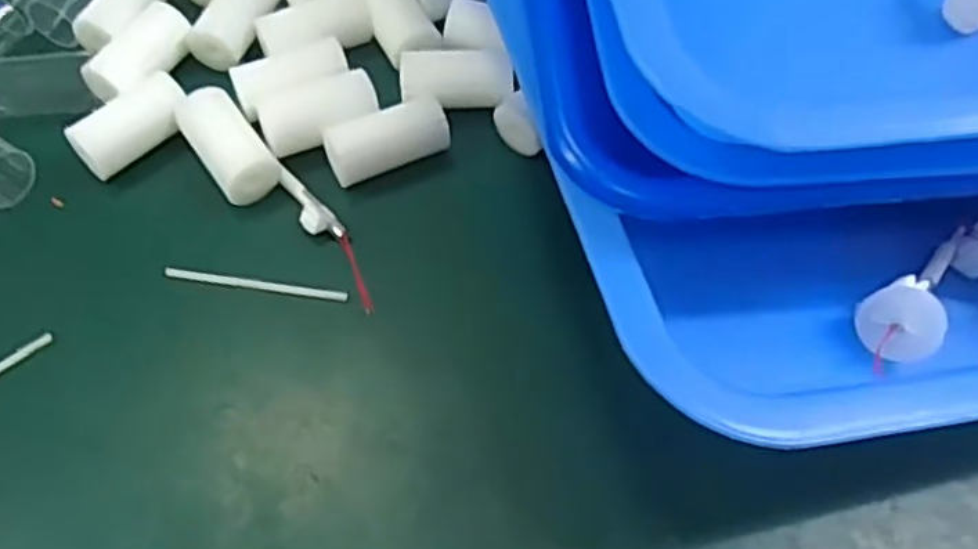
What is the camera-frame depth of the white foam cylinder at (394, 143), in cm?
28.8
